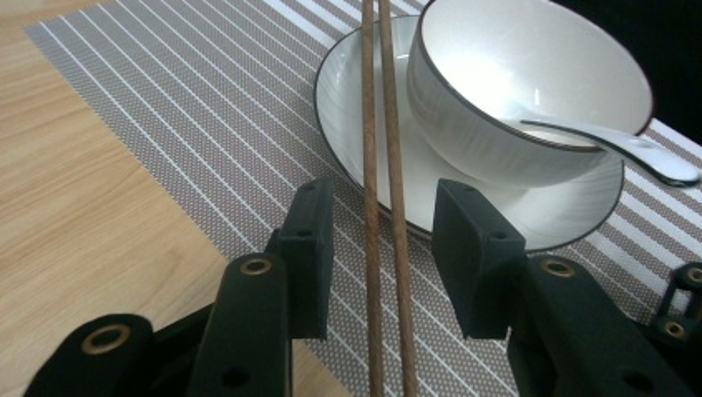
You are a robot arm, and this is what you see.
How far does the camera sit from the white bowl at (531, 73)? Roughly is fine. Reply in plain English.
Answer:
The image puts the white bowl at (531, 73) at a depth of 20 cm.
From where this photo was taken, how far away is the white spoon at (613, 148)? Roughly is fine. Reply in plain English.
Answer:
The camera is separated from the white spoon at (613, 148) by 13 cm.
Check if the surface at (224, 63) is closer to camera than the surface at (53, 155).
Answer:
no
depth of the white plate at (349, 90)
Roughly is fine. Reply in plain English.
Answer:
The distance between the camera and the white plate at (349, 90) comes out to 22 cm.
What depth does the camera see the surface at (238, 195) at? Roughly is fine. Reply in plain English.
Answer:
Along the camera's viewing axis, the surface at (238, 195) is 19 cm out.
Distance from camera to the surface at (188, 102) minus distance to the surface at (277, 304): what is it? Roughly is fine. Reply in plain English.
Answer:
The front-to-back separation from the surface at (277, 304) back to the surface at (188, 102) is 16 cm.
